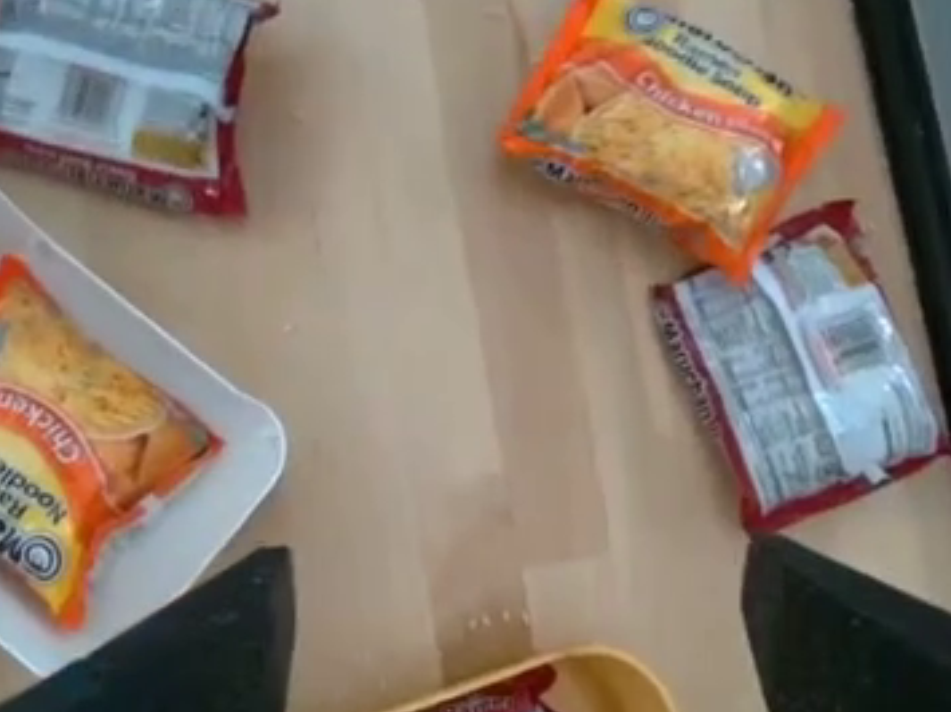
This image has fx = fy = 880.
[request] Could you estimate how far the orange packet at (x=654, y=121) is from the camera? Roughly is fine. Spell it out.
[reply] forty-two centimetres
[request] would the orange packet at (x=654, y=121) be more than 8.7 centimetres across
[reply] yes
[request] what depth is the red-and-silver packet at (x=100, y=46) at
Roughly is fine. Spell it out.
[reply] forty-one centimetres
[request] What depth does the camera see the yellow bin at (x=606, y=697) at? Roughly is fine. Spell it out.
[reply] forty-one centimetres
